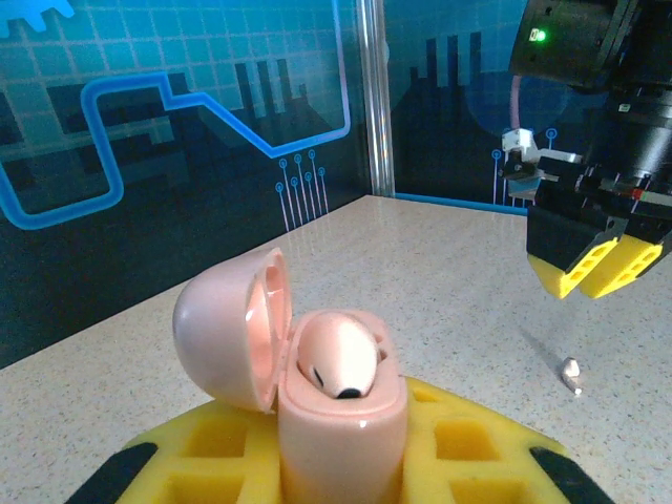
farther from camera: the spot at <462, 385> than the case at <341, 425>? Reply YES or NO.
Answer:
YES
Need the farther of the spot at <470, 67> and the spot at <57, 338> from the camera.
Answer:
the spot at <470, 67>
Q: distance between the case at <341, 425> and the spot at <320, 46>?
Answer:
Somewhere around 80.4 cm.
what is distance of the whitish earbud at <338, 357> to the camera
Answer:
Somewhere near 5.9 cm.
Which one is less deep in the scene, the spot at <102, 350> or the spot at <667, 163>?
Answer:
The spot at <667, 163> is closest.
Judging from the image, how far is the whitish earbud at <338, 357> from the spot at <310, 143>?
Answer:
About 75.0 cm apart.
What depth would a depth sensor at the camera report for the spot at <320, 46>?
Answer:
Around 75.1 cm.
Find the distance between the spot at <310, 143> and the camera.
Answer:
77.5 cm, roughly.
